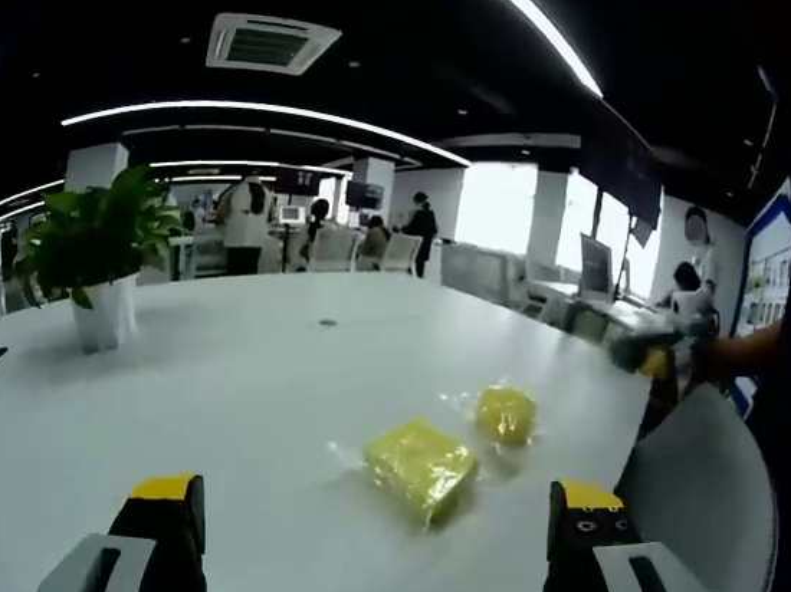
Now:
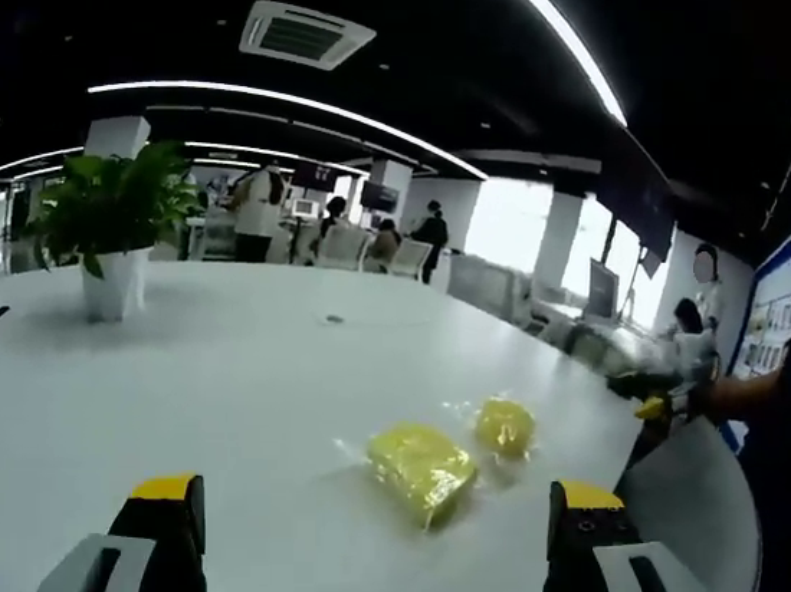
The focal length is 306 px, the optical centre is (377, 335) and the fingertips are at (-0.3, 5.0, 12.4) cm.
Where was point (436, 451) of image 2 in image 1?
[433, 448]
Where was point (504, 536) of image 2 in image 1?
[509, 528]
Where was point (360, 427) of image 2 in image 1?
[356, 427]
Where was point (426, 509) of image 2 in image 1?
[425, 508]
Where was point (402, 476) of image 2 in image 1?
[398, 476]
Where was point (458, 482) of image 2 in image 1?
[457, 477]
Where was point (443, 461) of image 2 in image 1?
[441, 458]
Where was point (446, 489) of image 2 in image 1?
[445, 486]
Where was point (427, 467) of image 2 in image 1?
[425, 465]
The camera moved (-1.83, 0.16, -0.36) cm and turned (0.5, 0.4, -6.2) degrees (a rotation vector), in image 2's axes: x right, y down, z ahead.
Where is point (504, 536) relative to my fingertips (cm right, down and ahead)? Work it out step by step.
In image 1: (509, 528)
Lens distortion: too large to triangulate
Depth by eye ≈ 22.0 cm
Right of the camera ≈ 11.8 cm
Down from the camera ≈ 18.7 cm
From the fingertips = (right, down, depth) - fingertips = (11.8, 18.7, 22.0) - (-0.3, 5.0, 12.4) = (12.1, 13.7, 9.6) cm
If I closed now, would that point be between the fingertips? no
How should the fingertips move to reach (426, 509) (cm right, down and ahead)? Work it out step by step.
In image 1: (425, 508)
Lens distortion: too large to triangulate
Depth by eye ≈ 20.8 cm
Right of the camera ≈ 3.8 cm
Down from the camera ≈ 13.5 cm
From the fingertips = (right, down, depth) - fingertips = (3.8, 13.5, 20.8) - (-0.3, 5.0, 12.4) = (4.1, 8.5, 8.4) cm
If I closed now, would that point be between the fingertips? no
